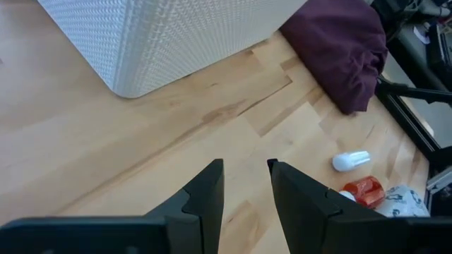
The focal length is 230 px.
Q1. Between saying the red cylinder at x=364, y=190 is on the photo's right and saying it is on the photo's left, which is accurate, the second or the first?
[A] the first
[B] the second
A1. [A]

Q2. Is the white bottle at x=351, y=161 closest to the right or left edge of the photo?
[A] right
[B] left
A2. [A]

